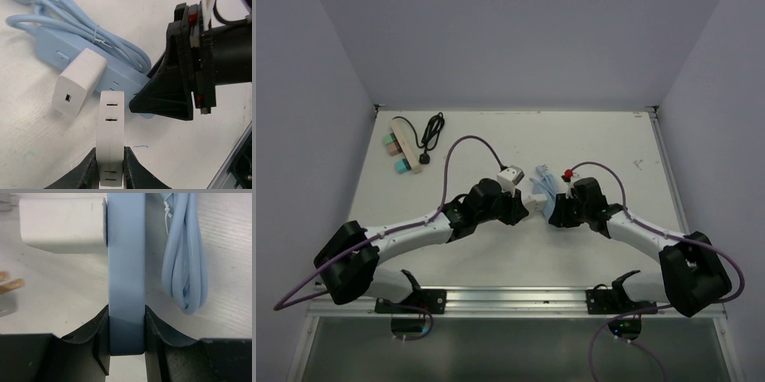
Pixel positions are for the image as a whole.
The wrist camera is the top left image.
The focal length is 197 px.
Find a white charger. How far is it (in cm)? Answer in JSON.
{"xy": [79, 81], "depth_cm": 19.4}
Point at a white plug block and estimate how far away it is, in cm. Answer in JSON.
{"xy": [111, 128], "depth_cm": 13.1}
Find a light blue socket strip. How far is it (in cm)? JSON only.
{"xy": [115, 78], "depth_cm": 24.3}
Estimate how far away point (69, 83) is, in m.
0.19
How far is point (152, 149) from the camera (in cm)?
30.2
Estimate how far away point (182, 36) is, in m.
0.16
